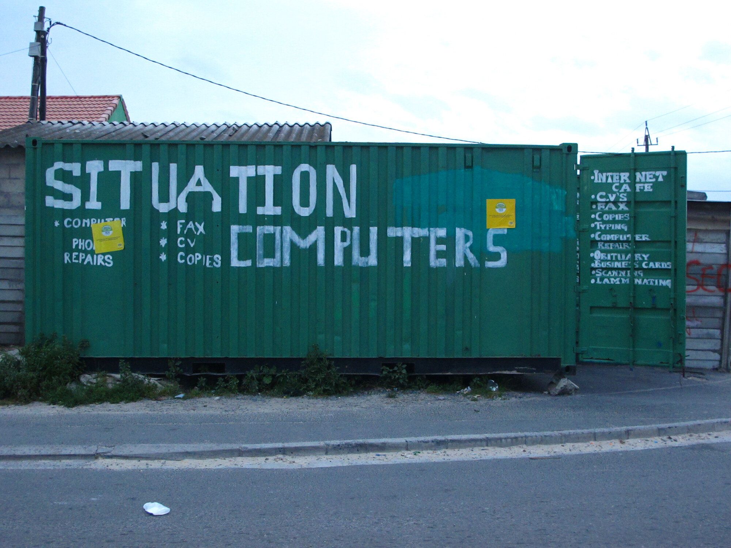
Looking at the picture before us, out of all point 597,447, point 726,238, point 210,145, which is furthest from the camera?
point 726,238

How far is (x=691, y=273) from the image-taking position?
928 cm

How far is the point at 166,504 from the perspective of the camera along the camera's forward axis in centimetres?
441

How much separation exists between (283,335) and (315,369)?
60 centimetres

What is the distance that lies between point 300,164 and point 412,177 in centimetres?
145

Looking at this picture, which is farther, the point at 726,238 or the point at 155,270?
the point at 726,238

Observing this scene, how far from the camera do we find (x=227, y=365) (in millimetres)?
7477

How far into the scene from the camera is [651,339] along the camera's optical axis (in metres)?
7.56

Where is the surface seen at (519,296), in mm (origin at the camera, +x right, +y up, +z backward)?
(2008, -297, -7449)

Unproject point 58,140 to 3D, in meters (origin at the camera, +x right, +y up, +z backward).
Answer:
(-3.93, 1.71, -7.34)

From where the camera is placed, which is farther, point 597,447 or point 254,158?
point 254,158

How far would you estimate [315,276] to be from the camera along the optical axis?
741 centimetres

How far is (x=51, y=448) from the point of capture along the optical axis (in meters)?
5.45

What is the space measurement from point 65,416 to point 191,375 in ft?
5.01

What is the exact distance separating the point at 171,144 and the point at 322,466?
178 inches

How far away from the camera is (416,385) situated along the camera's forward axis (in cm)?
767

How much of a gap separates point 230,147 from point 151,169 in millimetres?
1045

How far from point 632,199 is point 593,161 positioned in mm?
706

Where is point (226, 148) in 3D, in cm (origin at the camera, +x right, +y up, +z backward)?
(-179, 162, -736)

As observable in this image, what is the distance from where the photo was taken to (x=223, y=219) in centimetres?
740

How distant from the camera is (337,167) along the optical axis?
738 centimetres

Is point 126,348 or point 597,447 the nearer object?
point 597,447

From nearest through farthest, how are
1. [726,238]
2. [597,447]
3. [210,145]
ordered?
[597,447] < [210,145] < [726,238]
